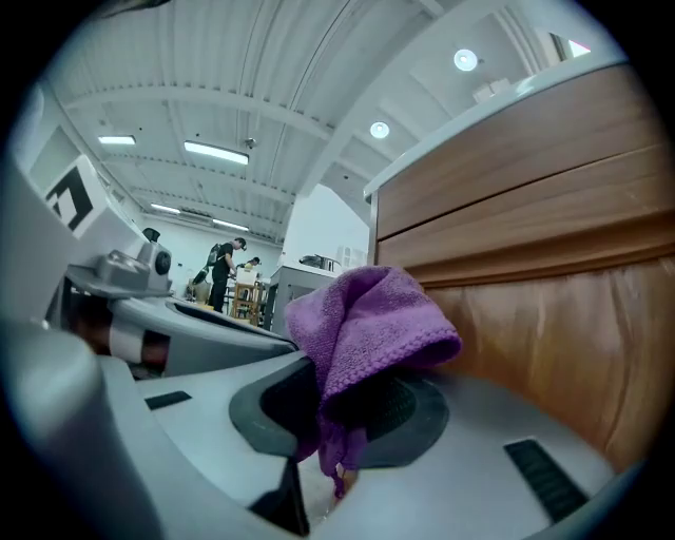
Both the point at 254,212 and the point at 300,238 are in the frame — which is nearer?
the point at 300,238

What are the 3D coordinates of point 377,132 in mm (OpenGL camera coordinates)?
(1002, 3901, -3592)

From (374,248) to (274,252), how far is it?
586.7 cm

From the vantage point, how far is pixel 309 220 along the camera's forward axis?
11.522 ft

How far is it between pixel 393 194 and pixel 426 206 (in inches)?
1.91

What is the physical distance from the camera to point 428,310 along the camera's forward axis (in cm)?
7.9

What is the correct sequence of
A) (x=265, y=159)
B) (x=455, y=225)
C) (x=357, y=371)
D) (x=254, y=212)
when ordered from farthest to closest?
(x=254, y=212)
(x=265, y=159)
(x=455, y=225)
(x=357, y=371)

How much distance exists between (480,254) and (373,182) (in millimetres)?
160

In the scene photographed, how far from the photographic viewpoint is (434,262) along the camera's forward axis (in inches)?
4.17

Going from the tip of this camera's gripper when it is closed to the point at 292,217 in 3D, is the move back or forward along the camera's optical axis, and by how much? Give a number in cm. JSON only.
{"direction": "forward", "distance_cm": 286.8}

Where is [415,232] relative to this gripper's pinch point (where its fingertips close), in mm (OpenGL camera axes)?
(69, 85, -18)

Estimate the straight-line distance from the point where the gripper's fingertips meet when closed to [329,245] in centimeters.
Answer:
385.6

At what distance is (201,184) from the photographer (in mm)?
2878

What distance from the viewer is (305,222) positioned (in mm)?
3162

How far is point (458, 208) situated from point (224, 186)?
4.646 m

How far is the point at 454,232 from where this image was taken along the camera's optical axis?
0.094m

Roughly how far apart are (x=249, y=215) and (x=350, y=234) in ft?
10.253

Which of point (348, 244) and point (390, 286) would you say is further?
point (348, 244)

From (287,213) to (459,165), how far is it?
4.410m

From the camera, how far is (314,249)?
356.0 centimetres

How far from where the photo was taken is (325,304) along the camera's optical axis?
9.3 cm

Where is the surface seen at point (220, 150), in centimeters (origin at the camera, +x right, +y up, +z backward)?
(-183.3, 184.1, -173.2)

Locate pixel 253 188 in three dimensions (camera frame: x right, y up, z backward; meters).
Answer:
(-1.911, 1.806, -2.993)

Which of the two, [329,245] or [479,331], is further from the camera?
[329,245]

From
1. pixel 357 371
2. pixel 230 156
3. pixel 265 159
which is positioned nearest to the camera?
pixel 357 371

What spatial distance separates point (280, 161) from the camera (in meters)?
2.497

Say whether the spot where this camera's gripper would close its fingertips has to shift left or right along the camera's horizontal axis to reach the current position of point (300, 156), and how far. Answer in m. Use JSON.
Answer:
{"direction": "left", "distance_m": 0.714}
